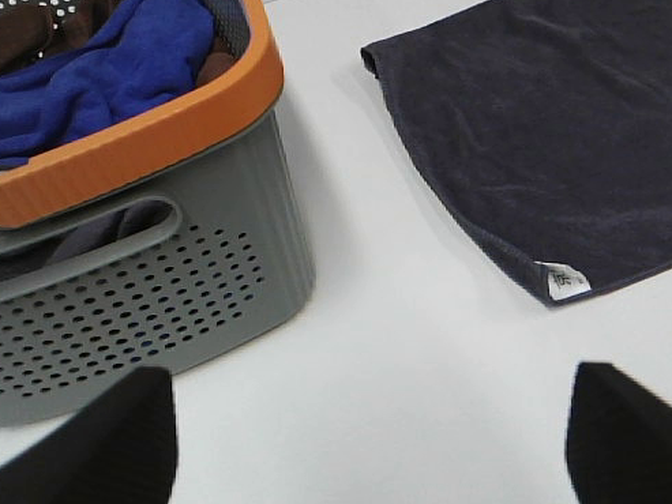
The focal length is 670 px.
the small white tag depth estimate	427 mm.
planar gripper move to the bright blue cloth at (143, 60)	162 mm left; 16 mm up.
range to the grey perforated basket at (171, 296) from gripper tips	263 mm.
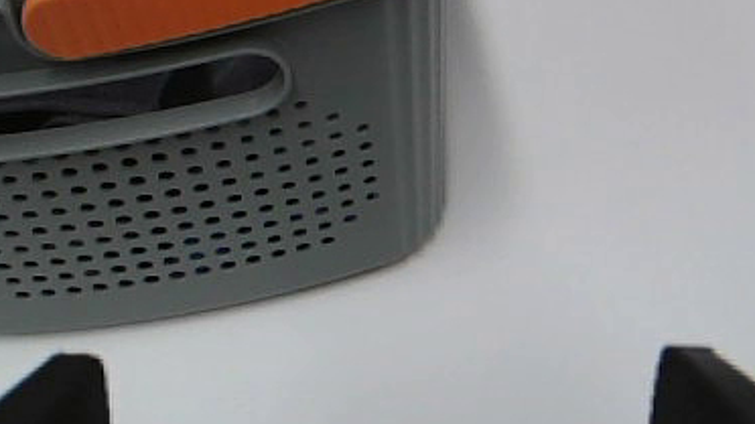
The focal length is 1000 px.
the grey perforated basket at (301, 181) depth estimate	371 mm.
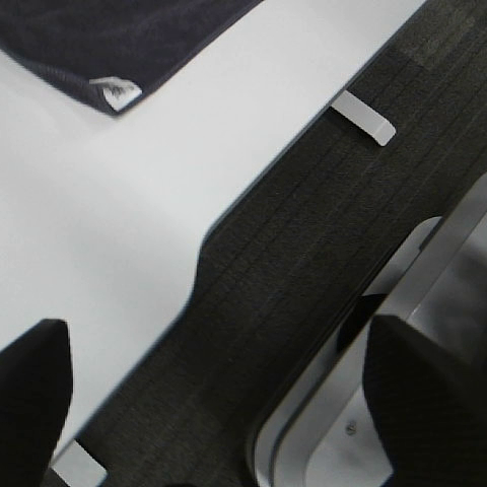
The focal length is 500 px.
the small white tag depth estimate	380 mm.
